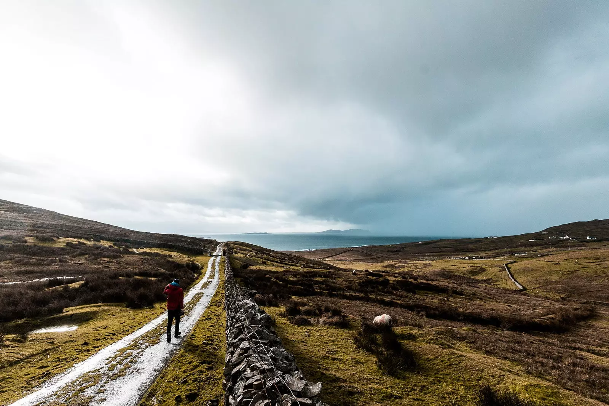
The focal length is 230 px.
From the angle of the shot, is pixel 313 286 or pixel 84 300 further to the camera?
pixel 313 286

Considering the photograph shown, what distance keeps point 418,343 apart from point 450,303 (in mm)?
25540

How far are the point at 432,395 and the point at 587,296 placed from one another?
62.7 metres

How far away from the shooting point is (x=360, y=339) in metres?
11.1

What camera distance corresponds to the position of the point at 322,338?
38.4 feet

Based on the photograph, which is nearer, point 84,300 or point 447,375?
point 447,375

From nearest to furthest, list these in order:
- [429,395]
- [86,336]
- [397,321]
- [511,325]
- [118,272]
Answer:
[429,395]
[86,336]
[397,321]
[511,325]
[118,272]

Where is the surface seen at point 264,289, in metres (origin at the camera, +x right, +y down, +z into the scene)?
(-4.67, 10.06, 26.72)

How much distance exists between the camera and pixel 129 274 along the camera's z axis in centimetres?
2669

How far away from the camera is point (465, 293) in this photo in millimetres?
39750

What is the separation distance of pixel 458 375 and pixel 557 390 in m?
2.70

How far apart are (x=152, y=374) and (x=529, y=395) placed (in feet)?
39.8

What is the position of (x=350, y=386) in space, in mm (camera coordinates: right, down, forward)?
(1451, 5796, 7273)

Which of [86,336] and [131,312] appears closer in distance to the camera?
[86,336]

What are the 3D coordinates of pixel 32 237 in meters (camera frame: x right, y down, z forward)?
(-52.96, 6.77, 44.72)

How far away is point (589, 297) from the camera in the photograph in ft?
141

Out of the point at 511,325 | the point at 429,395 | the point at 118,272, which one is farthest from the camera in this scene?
the point at 118,272

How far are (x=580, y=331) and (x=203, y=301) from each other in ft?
123

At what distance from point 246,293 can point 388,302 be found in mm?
17587

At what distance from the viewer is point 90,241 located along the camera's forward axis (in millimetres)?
51750

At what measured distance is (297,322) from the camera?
14.3 metres

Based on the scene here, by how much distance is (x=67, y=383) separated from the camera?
767 centimetres

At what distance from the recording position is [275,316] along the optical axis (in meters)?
15.8
